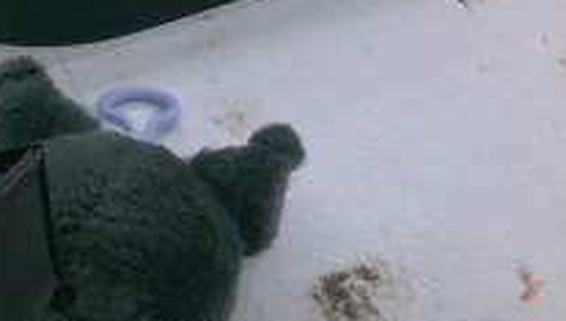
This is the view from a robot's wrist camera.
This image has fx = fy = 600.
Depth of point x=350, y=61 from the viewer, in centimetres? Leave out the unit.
23.7

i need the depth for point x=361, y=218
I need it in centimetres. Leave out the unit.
19.3

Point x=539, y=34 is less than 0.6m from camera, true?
Yes.

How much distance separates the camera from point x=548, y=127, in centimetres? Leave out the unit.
22.8

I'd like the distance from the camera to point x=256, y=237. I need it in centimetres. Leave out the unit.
15.1

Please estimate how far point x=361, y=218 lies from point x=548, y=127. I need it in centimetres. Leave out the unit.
8.8

